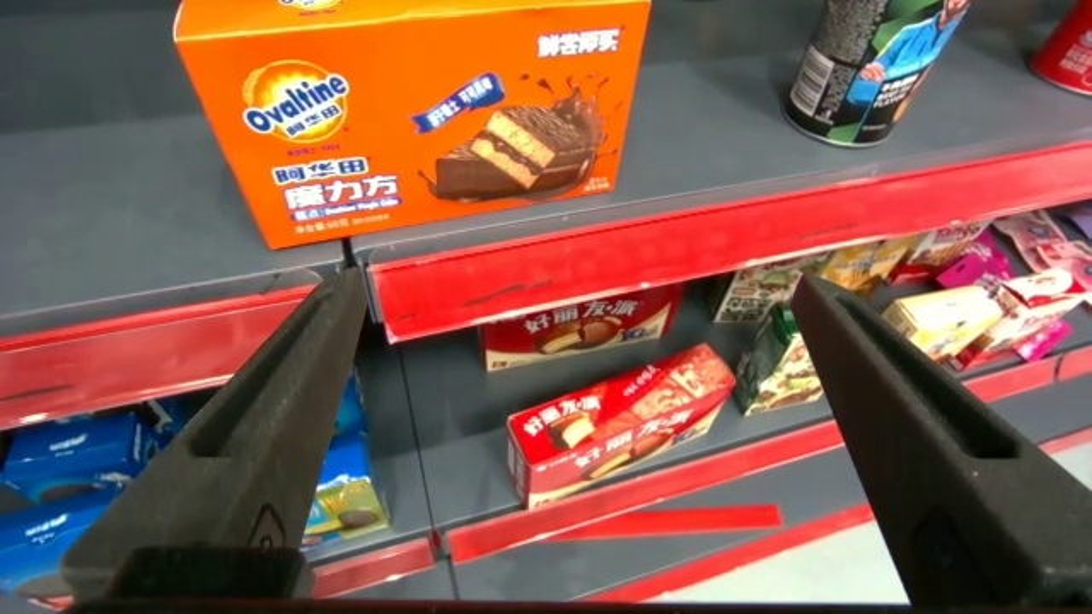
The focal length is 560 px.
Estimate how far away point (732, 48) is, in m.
0.41
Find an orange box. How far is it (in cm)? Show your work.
Position in the image: (410, 118)
Edges: (210, 125), (627, 125)
Size in the image = 627 − 210 = 417 px
Real size ≈ 18.1 cm
Depth = focal length × real size / size in the image = 560 × 18.1 / 417 = 24.3 cm
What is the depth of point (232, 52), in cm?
20.1
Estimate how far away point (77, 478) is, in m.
0.49
